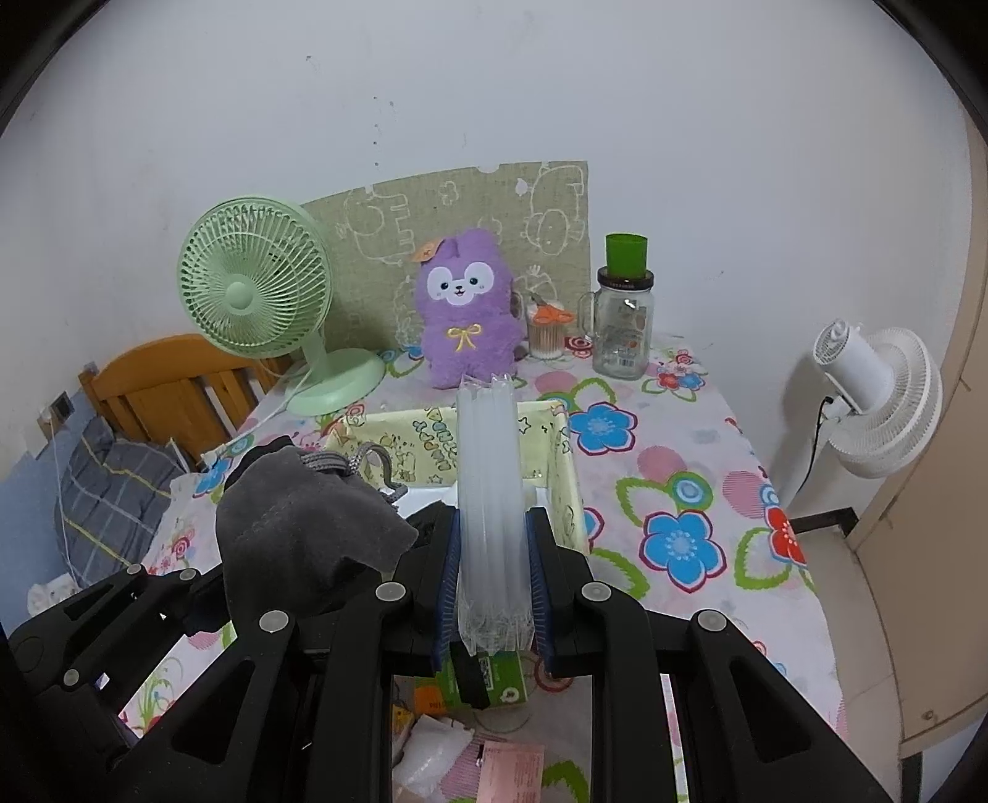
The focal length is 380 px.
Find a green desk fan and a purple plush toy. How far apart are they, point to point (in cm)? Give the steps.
Green desk fan: pixel (255, 277), depth ≈ 34.1 cm
Purple plush toy: pixel (471, 333), depth ≈ 47.9 cm
Gap across the image ≈ 24.1 cm
Depth gap = 47.9 - 34.1 = 13.8 cm
Distance = √(gap across the image² + depth gap²) = √(24.1² + 13.8²) = 27.8 cm
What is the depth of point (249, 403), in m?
0.713
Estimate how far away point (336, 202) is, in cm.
48.5
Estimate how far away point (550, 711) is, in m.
0.200
